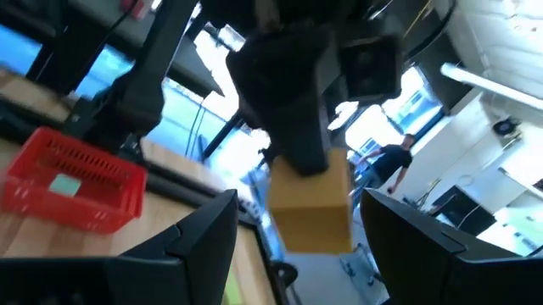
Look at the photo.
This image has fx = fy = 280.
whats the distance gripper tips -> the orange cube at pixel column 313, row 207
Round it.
around 0.01 m
